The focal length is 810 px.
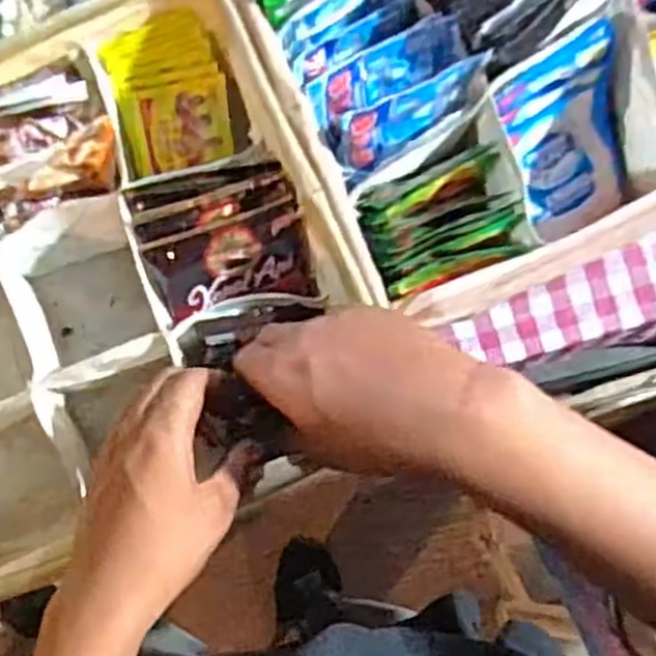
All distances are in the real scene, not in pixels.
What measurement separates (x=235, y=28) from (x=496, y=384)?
0.238 m

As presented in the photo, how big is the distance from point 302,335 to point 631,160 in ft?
0.802

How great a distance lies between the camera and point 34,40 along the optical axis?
45.4 centimetres

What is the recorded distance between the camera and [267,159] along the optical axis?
0.476 metres

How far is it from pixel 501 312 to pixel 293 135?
186 millimetres

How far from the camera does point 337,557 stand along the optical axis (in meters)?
1.305

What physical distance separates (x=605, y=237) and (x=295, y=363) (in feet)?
0.578

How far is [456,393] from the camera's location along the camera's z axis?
35.6cm

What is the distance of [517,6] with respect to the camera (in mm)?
459

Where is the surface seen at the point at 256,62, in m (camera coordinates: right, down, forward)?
(-0.041, -0.138, 0.452)

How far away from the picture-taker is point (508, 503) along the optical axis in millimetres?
348

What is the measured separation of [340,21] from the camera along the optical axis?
0.490 m

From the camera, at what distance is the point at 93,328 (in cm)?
52.7

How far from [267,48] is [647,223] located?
212 millimetres

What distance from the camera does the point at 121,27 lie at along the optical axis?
47.2 centimetres

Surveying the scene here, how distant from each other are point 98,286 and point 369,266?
18.7cm

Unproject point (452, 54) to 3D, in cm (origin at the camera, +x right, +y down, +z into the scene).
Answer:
(6.1, -14.2, 47.6)

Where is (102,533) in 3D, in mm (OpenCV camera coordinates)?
(-108, 99, 371)
